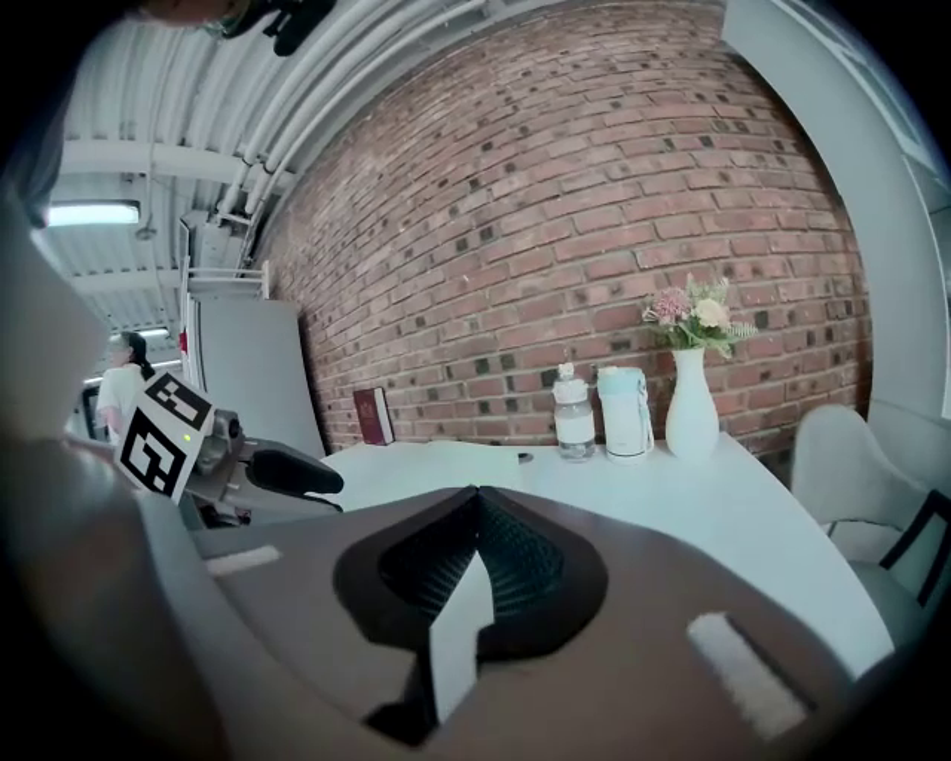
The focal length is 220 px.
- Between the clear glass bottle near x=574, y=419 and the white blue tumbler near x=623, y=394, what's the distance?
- About 10.5 cm.
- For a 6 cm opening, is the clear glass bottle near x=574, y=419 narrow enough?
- No.
